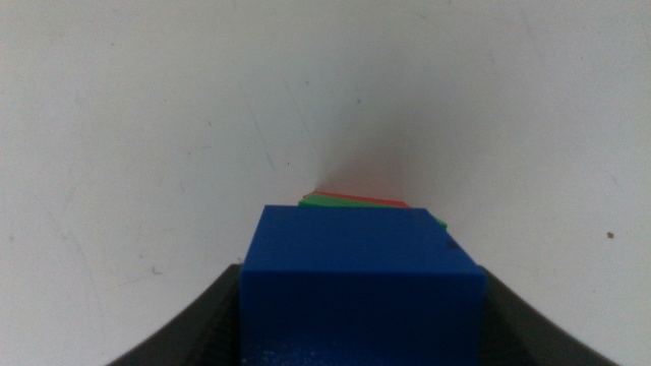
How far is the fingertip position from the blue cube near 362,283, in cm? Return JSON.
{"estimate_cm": 1.1}
